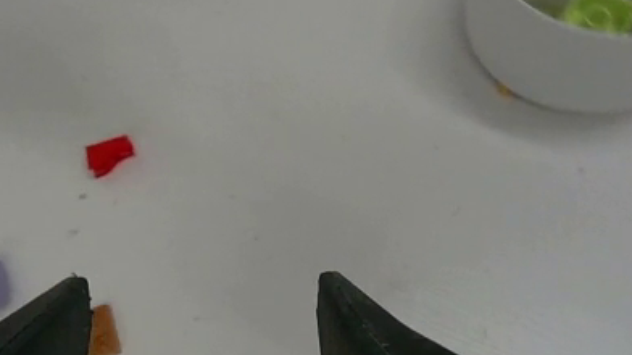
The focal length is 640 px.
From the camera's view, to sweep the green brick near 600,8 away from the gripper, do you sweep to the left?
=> No
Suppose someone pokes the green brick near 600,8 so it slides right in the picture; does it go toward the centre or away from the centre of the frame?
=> Away from the centre
